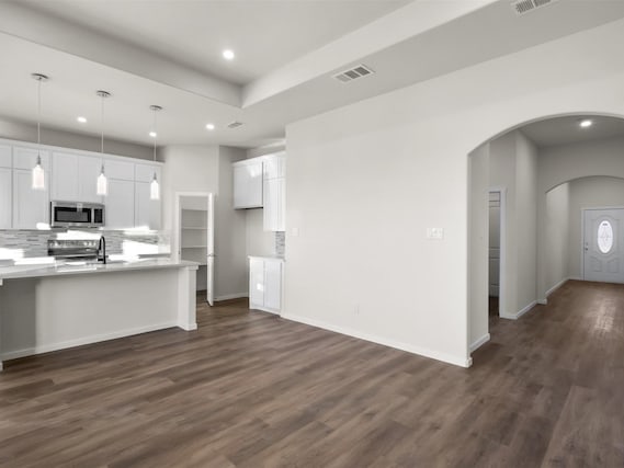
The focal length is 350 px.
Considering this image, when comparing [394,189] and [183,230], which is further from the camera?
[183,230]

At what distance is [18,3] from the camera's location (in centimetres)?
292

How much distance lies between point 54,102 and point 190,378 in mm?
3971

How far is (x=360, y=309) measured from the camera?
4494 millimetres

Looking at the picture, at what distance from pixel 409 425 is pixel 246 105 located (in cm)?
403

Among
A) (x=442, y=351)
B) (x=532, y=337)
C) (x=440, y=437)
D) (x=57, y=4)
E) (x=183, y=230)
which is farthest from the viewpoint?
(x=183, y=230)

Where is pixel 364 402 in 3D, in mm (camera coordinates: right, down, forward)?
(418, 1344, 2811)

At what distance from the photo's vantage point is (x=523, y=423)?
2.53m

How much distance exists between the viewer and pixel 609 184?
30.3ft

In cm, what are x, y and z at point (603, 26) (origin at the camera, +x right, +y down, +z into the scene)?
(229, -163, 280)

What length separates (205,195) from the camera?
6.68 meters

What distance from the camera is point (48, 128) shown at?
18.8ft

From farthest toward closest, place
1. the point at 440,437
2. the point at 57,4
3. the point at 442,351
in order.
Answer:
1. the point at 442,351
2. the point at 57,4
3. the point at 440,437

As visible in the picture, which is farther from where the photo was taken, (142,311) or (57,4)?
(142,311)

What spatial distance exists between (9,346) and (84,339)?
678 mm

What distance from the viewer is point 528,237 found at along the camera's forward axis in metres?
6.16

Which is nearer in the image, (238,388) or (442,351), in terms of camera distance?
(238,388)

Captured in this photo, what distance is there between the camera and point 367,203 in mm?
4409

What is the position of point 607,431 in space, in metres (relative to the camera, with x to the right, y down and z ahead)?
(2.02, 1.35, 2.45)

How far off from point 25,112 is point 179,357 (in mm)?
4197

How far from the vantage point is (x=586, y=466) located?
2.09m

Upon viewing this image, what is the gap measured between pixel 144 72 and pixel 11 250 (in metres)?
3.86

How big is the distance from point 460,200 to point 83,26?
3.99 metres
